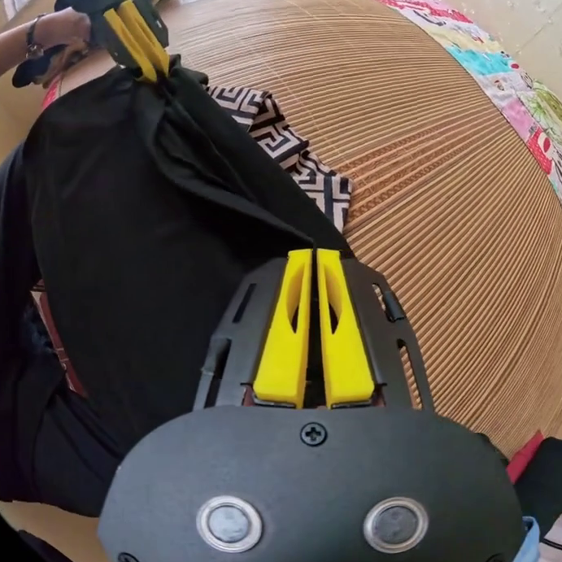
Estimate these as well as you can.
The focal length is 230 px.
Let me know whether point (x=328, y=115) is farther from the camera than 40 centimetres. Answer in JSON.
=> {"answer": false}
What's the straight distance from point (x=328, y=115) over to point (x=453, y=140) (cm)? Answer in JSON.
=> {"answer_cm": 26}
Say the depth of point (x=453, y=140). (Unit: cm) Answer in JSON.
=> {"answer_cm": 29}
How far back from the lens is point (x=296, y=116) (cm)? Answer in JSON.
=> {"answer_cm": 27}
